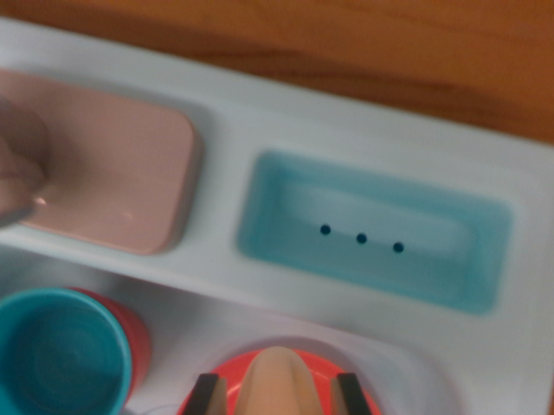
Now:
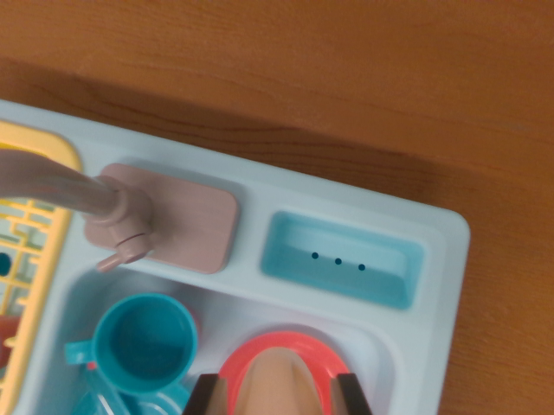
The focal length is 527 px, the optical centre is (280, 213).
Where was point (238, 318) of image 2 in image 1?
[209, 327]
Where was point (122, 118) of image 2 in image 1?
hidden
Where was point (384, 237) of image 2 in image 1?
[443, 193]
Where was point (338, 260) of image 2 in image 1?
[361, 237]
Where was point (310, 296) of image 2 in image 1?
[320, 292]
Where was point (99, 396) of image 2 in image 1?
out of view
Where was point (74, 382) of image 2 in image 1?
out of view
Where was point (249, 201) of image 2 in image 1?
[218, 133]
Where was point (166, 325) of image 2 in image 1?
[93, 340]
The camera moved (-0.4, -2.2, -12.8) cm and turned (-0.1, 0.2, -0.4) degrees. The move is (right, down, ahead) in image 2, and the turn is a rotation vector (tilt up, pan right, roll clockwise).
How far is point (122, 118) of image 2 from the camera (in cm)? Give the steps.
In image 1: hidden, so can't triangulate
Estimated depth ≈ 43.2 cm
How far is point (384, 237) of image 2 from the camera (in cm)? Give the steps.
In image 1: (443, 193)
Lens distortion: small
Corrected for the turn = (443, 193) rotated by (0.1, -0.2, 0.4) degrees = (441, 193)
Disparity in x = 441 - 384 = 57 px
Pixels from centre = 441 - 280 = 161 px
Depth = (focal length × move right - pixels from centre × move ahead) / disparity = (527 × (-0.4) - 161 × (-12.8)) / 57 = (-210.8 - (-2060.8)) / 57 = 1850 / 57 = 32.5 cm
